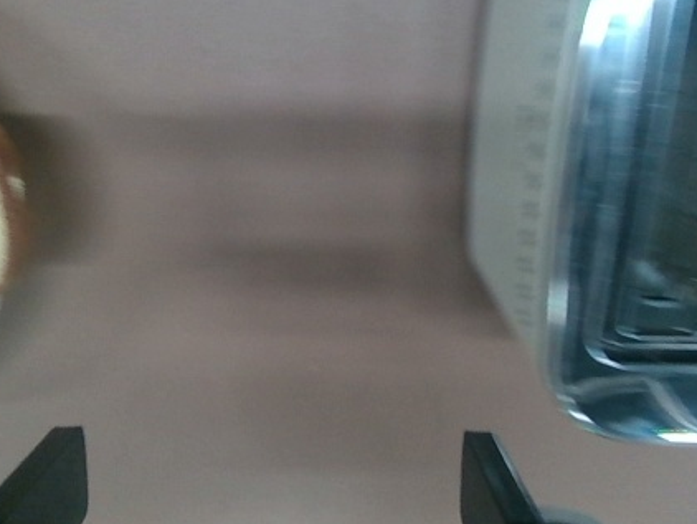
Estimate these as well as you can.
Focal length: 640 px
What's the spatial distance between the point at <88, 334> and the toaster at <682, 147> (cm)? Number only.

40.1

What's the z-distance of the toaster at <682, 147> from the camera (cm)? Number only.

24.9

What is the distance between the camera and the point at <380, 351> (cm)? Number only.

47.8

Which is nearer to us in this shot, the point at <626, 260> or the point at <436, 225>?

point at <626, 260>

